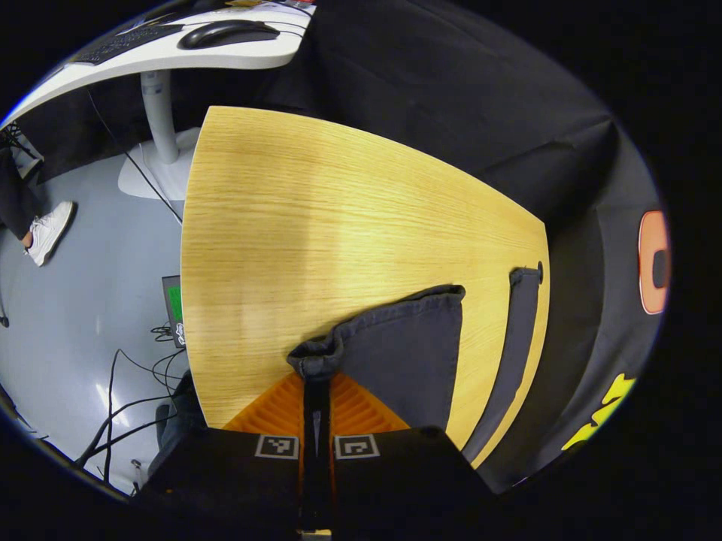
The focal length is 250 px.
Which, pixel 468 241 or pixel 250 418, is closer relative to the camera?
pixel 250 418

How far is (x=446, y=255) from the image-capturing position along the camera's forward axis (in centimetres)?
20.9

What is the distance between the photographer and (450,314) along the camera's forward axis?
19.1cm

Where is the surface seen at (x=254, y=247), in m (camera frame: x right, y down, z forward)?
(-0.057, -0.014, 0.119)

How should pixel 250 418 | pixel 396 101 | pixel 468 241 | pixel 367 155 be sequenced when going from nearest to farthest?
1. pixel 250 418
2. pixel 367 155
3. pixel 468 241
4. pixel 396 101

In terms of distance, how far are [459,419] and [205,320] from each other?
0.291 m

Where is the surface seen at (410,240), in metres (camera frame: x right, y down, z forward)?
(0.039, -0.027, 0.185)

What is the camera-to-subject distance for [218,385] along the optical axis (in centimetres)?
10.1

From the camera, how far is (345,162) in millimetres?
160

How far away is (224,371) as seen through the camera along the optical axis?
104 mm

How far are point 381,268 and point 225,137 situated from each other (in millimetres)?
146

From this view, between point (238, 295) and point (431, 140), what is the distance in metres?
0.719

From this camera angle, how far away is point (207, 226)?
106mm

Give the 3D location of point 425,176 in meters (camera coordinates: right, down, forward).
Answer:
(0.064, -0.100, 0.208)

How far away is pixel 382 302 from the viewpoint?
0.164 metres

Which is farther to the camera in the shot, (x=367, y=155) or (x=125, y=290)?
(x=125, y=290)

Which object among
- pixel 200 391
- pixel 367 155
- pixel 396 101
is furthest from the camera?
pixel 396 101

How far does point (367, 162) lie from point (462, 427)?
0.355 meters

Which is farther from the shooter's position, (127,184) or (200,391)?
(127,184)

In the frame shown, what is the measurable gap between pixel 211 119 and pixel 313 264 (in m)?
0.135

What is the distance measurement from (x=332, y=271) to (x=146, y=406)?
1.182 meters

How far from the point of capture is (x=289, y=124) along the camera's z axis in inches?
5.45

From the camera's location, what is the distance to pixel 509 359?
28.7cm
